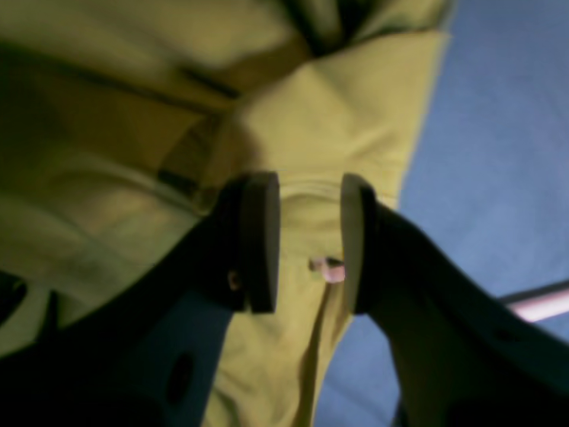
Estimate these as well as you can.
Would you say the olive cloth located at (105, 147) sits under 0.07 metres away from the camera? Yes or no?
No
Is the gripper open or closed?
The gripper is open, with a visible gap between its two fingers.
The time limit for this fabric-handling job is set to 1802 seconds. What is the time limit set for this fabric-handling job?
The time limit is set to 1802 seconds.
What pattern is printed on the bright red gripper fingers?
The gripper fingers are not bright red but black, and no printed pattern is visible on them.
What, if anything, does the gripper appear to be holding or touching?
The gripper's fingertips are over a piece of fabric, but it is not clear from the image whether they are touching it.
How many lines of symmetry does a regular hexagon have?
A regular hexagon has six lines of symmetry.
